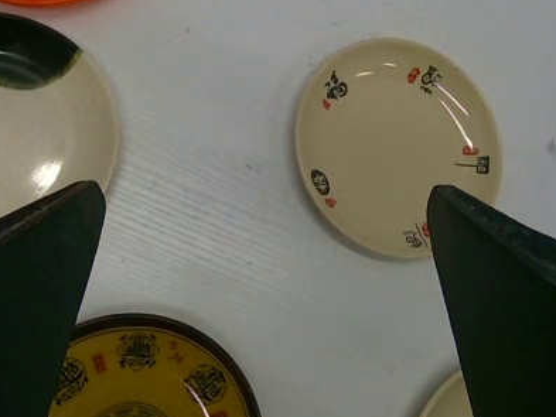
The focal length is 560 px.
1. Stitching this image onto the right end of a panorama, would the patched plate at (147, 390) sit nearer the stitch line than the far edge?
yes
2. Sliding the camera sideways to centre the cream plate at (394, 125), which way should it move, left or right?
right
